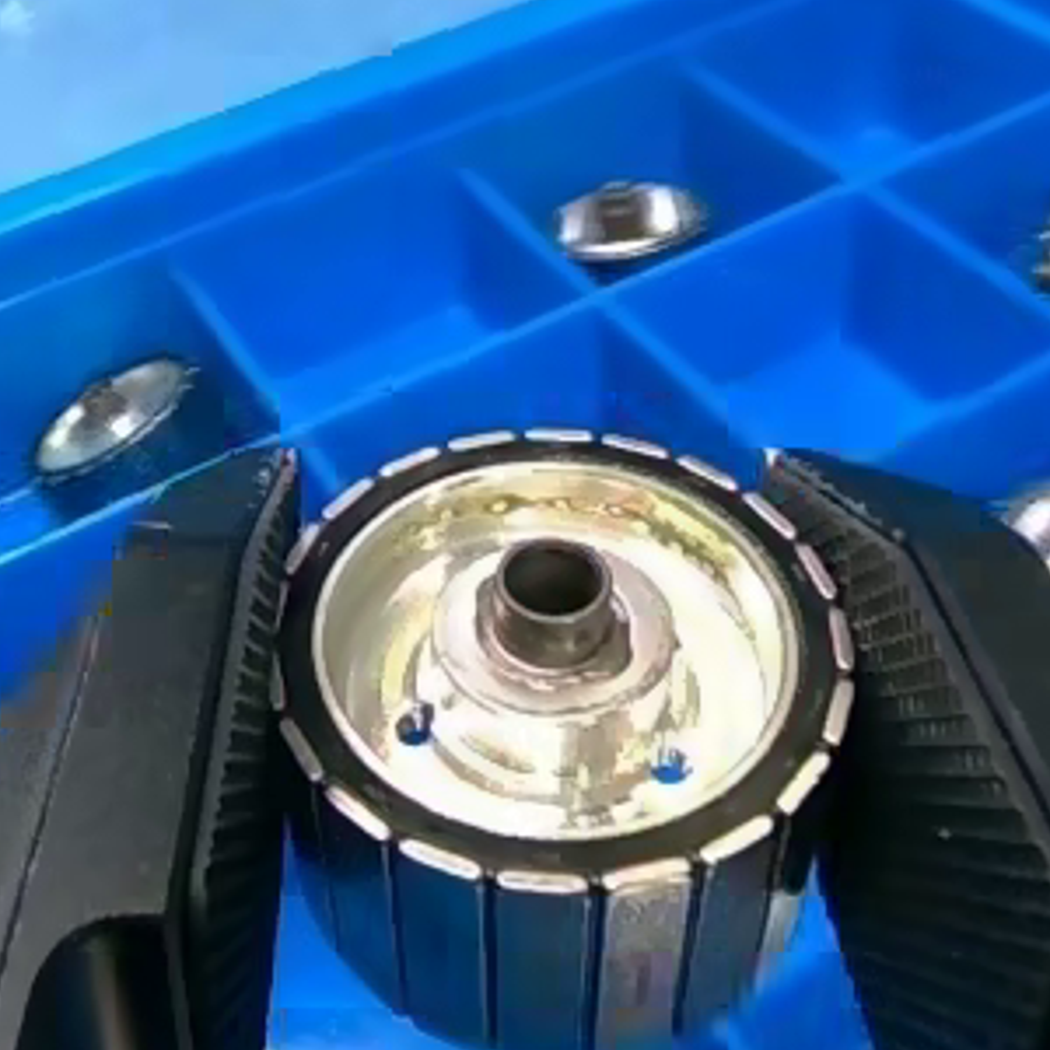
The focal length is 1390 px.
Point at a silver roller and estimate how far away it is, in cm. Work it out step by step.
Location: (547, 722)
Edges: (288, 747), (838, 747)
Span in the image = 838 − 288 = 550 px
Actual span ≈ 3.0 cm
Depth = focal length × actual span / span in the image = 1390 × 3.0 / 550 = 7.6 cm
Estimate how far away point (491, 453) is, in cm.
9.4
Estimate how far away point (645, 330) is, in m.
0.213
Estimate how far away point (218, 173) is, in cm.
22.4
